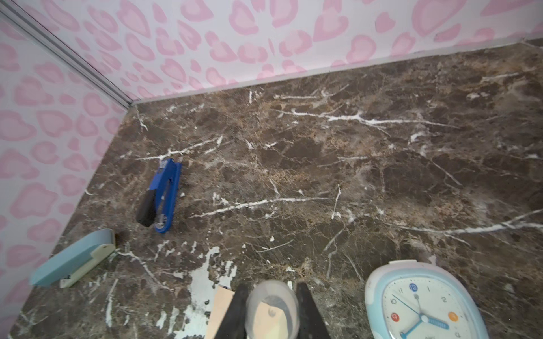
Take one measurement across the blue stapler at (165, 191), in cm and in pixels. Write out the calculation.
Real size: about 14.5 cm
Edge pixels: (150, 225), (179, 163)
Size in pixels = sqrt((179 - 150)^2 + (225 - 163)^2) = 68 px
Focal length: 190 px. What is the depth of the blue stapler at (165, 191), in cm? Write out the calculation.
Distance = focal length * real size / size in pixels = 190 * 14.5 / 68 = 40.5 cm
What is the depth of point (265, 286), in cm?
9.1
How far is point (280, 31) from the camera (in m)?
0.405
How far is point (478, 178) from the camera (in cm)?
25.8
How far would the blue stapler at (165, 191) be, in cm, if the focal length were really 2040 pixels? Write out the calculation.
Distance = focal length * real size / size in pixels = 2040 * 14.5 / 68 = 435.0 cm
